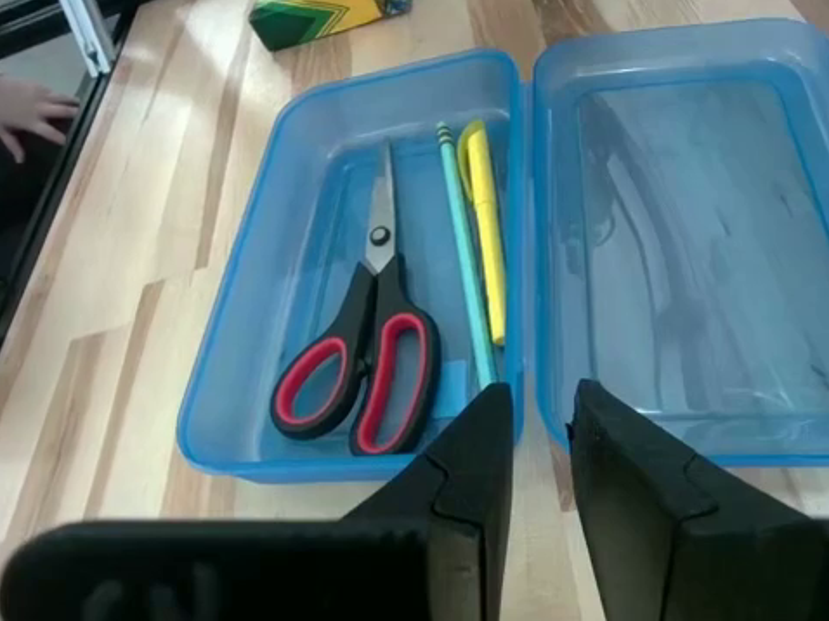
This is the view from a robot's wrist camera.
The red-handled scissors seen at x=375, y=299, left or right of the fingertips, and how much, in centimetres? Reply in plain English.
Seen from the wrist camera, the red-handled scissors seen at x=375, y=299 is offset from the fingertips by 6.0 cm left.
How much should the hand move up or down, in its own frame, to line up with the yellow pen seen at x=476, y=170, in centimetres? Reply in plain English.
In the gripper's own frame, the vertical correction needed to align with the yellow pen seen at x=476, y=170 is 2.3 cm up.
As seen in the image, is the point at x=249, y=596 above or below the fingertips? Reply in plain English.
The point at x=249, y=596 appears below the fingertips in the image.
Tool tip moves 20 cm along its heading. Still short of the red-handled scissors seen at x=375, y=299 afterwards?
No.
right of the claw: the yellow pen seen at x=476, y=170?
No.
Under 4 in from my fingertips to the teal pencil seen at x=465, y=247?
No.
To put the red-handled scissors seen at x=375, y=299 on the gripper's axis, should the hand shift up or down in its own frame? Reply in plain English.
In the gripper's own frame, the vertical direction toward the red-handled scissors seen at x=375, y=299 is down.
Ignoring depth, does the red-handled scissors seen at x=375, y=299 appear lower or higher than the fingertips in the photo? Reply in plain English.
The red-handled scissors seen at x=375, y=299 is higher in the photo.
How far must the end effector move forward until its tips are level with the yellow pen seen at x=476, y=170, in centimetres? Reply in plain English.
The yellow pen seen at x=476, y=170 lies ahead of the gripper tips, along the gripper axis, by 19.4 cm.
